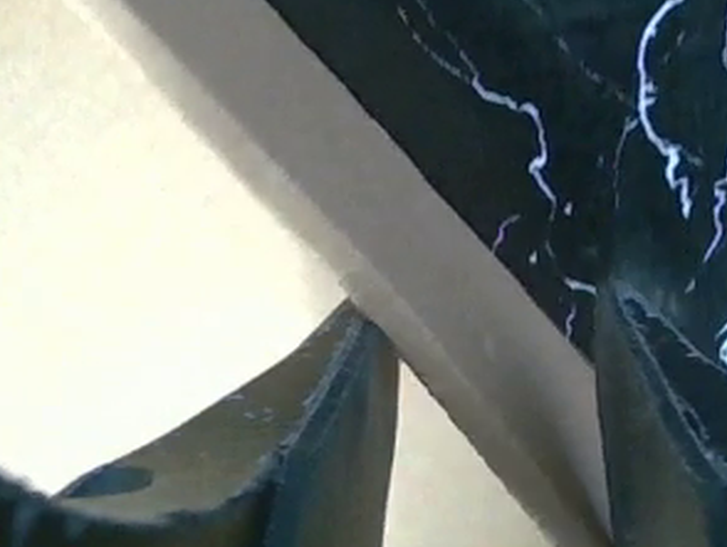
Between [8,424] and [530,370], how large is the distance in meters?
0.12

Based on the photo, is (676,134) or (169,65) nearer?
(169,65)

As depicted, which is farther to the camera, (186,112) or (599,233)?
(599,233)

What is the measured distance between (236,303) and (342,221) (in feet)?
0.23

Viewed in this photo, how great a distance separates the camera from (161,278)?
0.20m

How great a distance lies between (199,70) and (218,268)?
0.07 metres

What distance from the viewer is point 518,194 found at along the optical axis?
17.7 centimetres

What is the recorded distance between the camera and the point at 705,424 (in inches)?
3.45

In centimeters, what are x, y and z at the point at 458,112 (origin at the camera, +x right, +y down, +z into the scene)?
(1.7, -2.9, 17.4)

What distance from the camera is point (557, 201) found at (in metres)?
0.17

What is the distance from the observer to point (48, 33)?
181 millimetres

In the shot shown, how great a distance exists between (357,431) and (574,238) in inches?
3.23

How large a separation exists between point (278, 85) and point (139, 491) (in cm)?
7.9

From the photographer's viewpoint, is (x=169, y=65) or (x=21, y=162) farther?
(x=21, y=162)

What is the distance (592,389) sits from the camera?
17.3 cm

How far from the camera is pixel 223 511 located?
6.7 centimetres

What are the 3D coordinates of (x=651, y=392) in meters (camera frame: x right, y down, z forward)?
(0.029, 0.012, 0.097)

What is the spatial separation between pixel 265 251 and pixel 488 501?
0.07 m

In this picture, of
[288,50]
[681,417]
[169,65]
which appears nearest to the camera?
[681,417]

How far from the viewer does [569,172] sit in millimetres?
173

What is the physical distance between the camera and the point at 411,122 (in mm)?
177

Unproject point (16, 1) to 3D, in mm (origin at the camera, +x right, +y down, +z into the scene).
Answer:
(-62, -49, 180)

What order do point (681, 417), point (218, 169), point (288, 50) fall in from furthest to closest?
point (218, 169) → point (288, 50) → point (681, 417)
